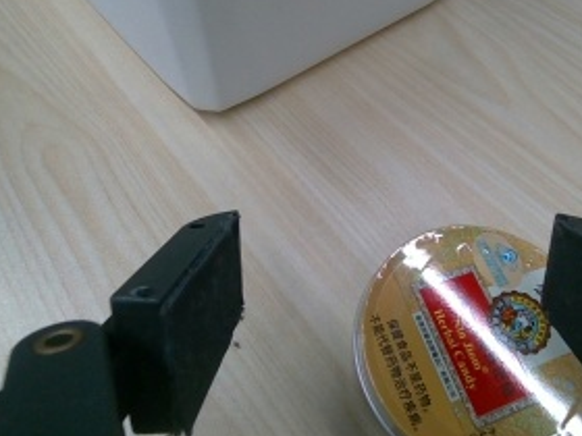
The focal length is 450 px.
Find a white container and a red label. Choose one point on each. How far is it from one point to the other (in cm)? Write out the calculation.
White container: pixel (231, 21), depth ~ 15.3 cm
Red label: pixel (458, 302), depth ~ 13.1 cm
Difference in the image plane ~ 11.5 cm
Depth difference = 15.3 - 13.1 = 2.2 cm
Distance = sqrt(difference in the image plane**2 + depth difference**2) = sqrt(11.5**2 + 2.2**2) = 11.7 cm
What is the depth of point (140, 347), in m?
0.07
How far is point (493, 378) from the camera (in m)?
0.12
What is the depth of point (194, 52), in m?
0.16
